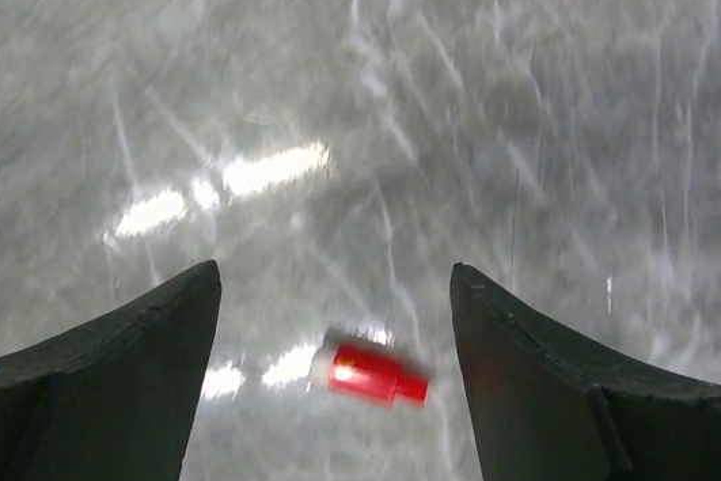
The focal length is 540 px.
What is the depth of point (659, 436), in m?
0.049
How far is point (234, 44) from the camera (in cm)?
17.5
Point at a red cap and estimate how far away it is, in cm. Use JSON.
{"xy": [368, 372], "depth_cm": 18.5}
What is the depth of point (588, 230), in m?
0.164
